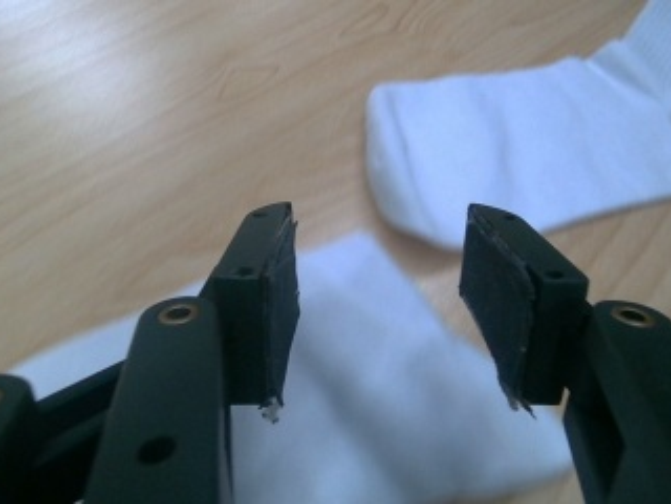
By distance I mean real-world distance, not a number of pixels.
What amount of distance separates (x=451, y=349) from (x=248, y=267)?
0.087 meters

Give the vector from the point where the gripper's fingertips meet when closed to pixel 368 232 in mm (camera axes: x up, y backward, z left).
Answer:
(9, -53, 2)

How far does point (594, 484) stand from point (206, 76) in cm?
19.7

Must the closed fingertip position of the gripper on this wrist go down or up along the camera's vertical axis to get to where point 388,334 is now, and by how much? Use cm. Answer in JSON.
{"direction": "down", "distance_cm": 2.5}

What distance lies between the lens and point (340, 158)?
0.181 metres

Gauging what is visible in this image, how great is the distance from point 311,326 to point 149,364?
0.084 meters

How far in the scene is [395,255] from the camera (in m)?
0.161

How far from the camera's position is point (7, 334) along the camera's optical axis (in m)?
0.140

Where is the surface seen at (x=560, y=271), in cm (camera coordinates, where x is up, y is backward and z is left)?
(-0.3, -7.7, -3.9)

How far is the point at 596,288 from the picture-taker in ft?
0.522

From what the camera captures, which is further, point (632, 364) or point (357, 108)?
point (357, 108)

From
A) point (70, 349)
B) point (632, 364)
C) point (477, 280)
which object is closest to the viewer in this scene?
point (632, 364)

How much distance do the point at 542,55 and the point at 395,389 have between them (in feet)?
0.597

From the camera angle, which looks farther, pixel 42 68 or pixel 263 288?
pixel 42 68

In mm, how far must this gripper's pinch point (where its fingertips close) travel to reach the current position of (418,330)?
45

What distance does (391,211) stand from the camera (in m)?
0.170

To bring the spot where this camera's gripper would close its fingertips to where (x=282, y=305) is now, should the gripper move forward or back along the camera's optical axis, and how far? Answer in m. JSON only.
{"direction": "back", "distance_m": 0.019}

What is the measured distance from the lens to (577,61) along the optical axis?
220 millimetres

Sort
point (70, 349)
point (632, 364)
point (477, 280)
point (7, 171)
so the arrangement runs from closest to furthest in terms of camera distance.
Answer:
point (632, 364) → point (477, 280) → point (70, 349) → point (7, 171)

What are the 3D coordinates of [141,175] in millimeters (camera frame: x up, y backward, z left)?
(28, -171, 72)

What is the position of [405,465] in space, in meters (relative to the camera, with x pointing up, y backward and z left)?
(-0.060, -0.128, -0.020)

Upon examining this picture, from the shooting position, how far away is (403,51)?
215mm

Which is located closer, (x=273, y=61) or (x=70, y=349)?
(x=70, y=349)

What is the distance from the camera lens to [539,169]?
18.5cm

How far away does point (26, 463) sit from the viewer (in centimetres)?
5.8

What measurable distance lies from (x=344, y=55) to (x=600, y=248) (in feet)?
0.454

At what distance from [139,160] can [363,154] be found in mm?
86
